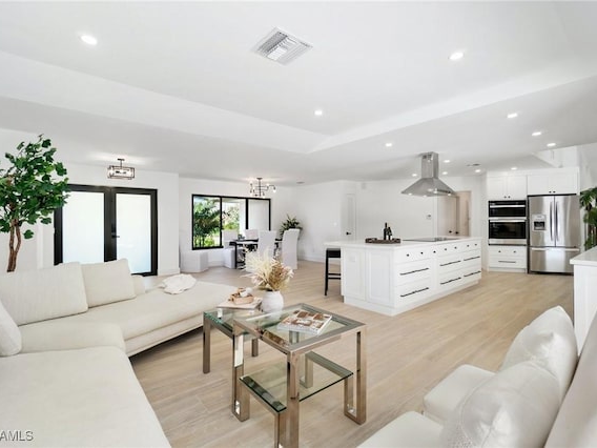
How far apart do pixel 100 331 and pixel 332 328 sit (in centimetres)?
158

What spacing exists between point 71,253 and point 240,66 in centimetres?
559

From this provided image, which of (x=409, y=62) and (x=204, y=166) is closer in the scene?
(x=409, y=62)

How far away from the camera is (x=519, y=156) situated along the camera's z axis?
5.54 metres

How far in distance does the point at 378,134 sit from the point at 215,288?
2.84 metres

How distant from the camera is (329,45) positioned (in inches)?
91.6

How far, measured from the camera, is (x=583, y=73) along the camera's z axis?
2.50 meters

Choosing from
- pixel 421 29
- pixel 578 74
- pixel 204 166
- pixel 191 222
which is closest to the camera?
pixel 421 29

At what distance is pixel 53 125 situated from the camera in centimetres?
343

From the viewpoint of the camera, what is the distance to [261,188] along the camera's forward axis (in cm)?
816

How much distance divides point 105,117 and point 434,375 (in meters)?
3.94

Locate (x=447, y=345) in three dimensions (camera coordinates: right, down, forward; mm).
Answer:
(1466, 1199, 2971)

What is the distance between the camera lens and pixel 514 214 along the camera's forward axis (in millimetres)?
7056

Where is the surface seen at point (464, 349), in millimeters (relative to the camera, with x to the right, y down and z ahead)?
(1575, 1197, 2868)

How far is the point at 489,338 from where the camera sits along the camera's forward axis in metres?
3.14

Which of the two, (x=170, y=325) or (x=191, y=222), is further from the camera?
(x=191, y=222)

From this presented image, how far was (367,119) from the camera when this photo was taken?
12.8ft

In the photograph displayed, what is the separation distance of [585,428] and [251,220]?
900cm

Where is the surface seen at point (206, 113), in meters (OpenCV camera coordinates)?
(-1.13, -1.35, 3.65)

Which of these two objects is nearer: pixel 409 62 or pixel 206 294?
pixel 409 62

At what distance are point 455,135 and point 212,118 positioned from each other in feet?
10.5

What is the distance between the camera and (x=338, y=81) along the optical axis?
9.50 ft

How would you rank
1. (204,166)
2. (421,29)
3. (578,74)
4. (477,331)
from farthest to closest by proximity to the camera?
(204,166)
(477,331)
(578,74)
(421,29)
